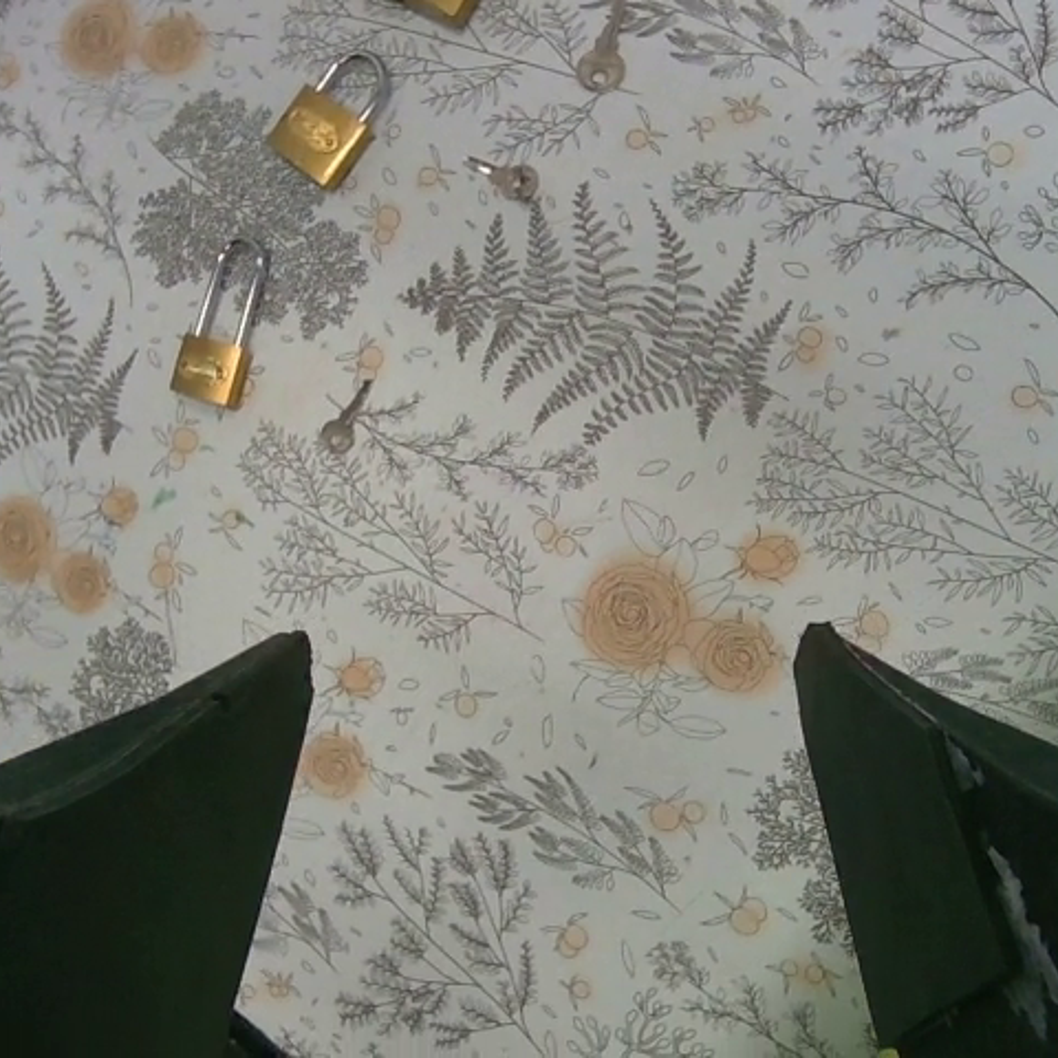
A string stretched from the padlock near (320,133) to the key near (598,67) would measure 0.119 m.
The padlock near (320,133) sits 0.362 m from the camera.
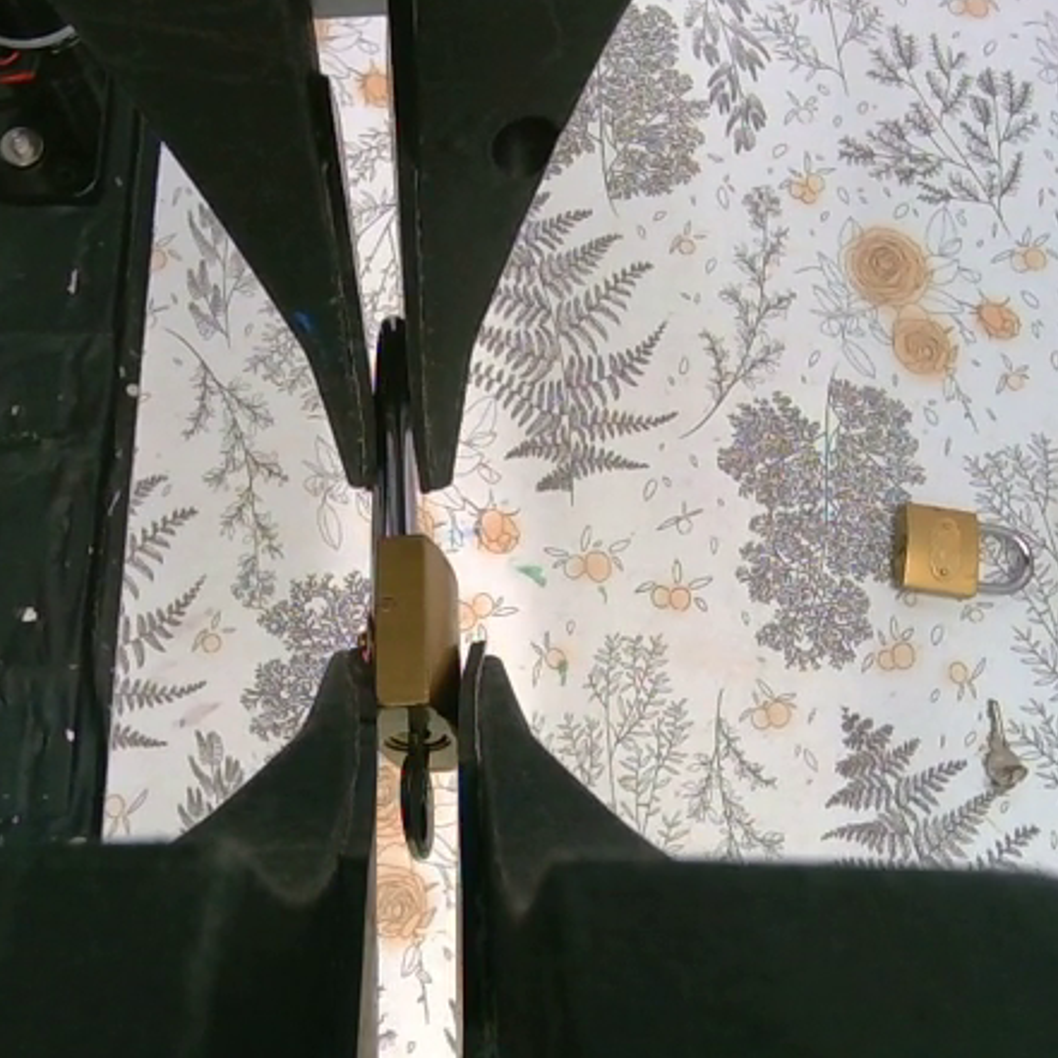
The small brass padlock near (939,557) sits 0.389 m from the camera.
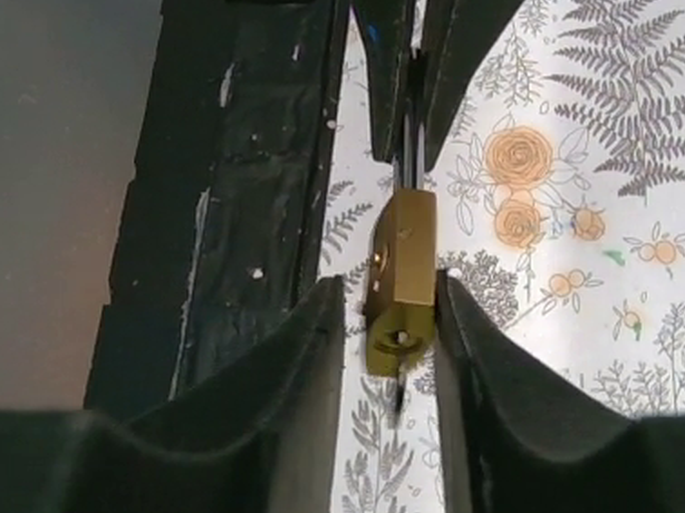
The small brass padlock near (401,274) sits 0.128 m from the camera.
